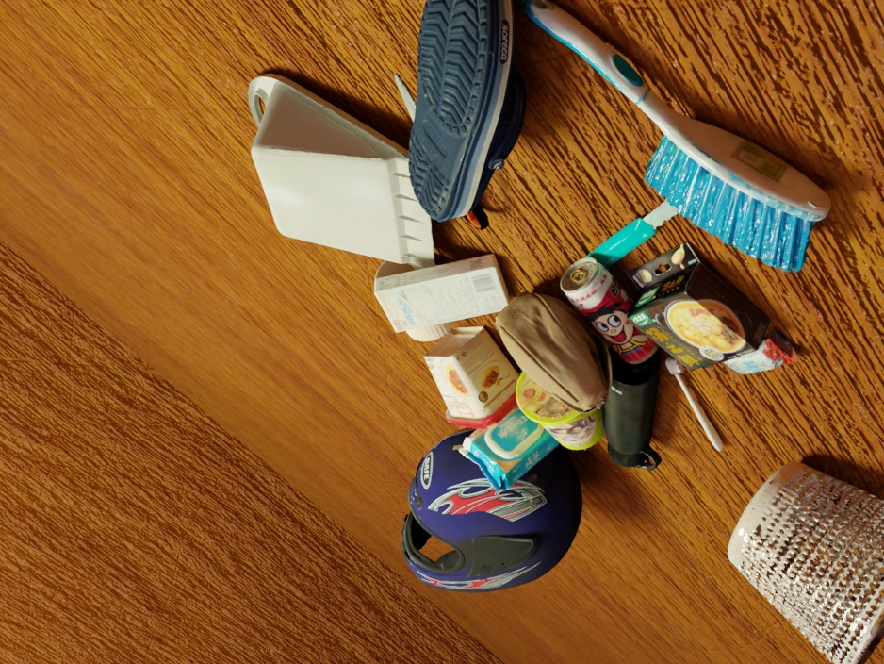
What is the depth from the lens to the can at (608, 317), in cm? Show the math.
Opposite edges: (572, 263), (648, 360)
Physical size across the line of sight: about 13.8 cm
Size in the image = sqrt((648 - 572)^2 + (360 - 263)^2) = 123 px
Focal length: about 860 px
Depth = focal length * physical size / size in the image = 860 * 13.8 / 123 = 96.5 cm
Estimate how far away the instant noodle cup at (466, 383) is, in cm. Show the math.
Opposite edges: (457, 327), (493, 423)
Physical size across the line of sight: about 15.0 cm
Size in the image = sqrt((493 - 457)^2 + (423 - 327)^2) = 103 px
Depth = focal length * physical size / size in the image = 860 * 15.0 / 103 = 125.2 cm
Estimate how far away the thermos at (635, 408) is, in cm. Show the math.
Opposite edges: (657, 348), (656, 466)
Physical size across the line of sight: about 15.3 cm
Size in the image = sqrt((657 - 656)^2 + (466 - 348)^2) = 118 px
Depth = focal length * physical size / size in the image = 860 * 15.3 / 118 = 111.5 cm
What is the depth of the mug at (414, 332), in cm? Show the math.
Opposite edges: (383, 261), (435, 340)
Physical size across the line of sight: about 12.9 cm
Size in the image = sqrt((435 - 383)^2 + (340 - 261)^2) = 95 px
Depth = focal length * physical size / size in the image = 860 * 12.9 / 95 = 116.8 cm
